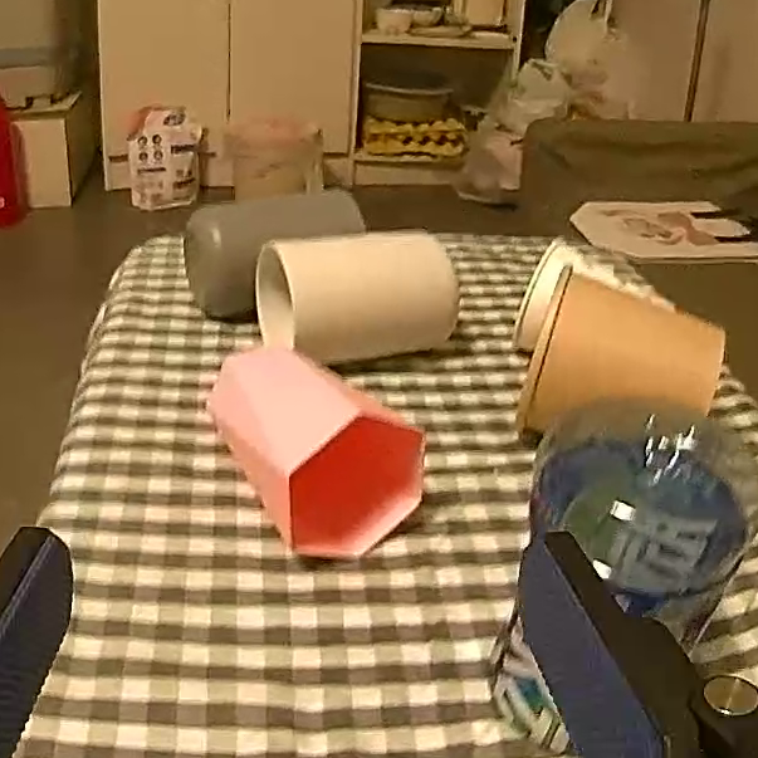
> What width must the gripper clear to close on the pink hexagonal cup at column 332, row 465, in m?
approx. 0.059 metres
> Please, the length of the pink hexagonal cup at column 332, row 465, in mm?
approx. 101 millimetres
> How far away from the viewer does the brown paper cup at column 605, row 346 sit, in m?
approx. 0.327 metres
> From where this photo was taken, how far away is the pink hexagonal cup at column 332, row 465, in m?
approx. 0.282 metres
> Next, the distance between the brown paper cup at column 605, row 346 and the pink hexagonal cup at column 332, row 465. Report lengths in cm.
approx. 14.0 centimetres
